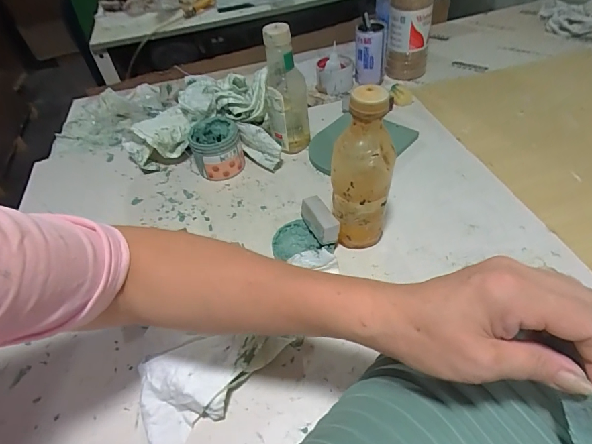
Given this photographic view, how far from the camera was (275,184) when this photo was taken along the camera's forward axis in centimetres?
61.9

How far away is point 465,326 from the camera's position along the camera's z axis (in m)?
0.199

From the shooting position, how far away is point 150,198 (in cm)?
62.8

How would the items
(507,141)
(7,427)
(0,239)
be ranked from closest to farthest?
(0,239) < (7,427) < (507,141)

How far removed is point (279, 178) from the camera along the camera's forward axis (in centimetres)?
63.3

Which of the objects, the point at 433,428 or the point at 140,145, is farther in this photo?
the point at 140,145

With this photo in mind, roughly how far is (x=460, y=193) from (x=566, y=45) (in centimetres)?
64.7

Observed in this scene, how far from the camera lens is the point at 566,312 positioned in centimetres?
18.8

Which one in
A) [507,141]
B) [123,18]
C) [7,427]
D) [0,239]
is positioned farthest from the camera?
[123,18]

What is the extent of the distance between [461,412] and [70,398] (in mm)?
392

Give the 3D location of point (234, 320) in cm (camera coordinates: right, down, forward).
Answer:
(-4.5, 7.3, 27.7)

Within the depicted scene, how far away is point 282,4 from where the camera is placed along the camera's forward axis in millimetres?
1216

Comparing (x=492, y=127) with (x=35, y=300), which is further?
(x=492, y=127)

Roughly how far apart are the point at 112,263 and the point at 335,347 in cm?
25.2

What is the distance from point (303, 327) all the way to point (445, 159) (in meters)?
0.437

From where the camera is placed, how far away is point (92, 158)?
726 millimetres

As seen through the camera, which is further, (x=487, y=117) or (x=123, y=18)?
(x=123, y=18)

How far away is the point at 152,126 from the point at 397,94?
45.3 cm

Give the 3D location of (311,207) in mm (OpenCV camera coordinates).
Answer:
(20, -20, 509)

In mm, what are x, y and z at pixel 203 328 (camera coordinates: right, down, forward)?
(-72, 83, 292)

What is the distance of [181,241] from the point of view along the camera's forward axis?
0.294 metres

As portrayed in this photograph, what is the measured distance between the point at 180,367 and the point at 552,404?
30.9 centimetres

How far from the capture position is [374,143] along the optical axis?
0.398 meters
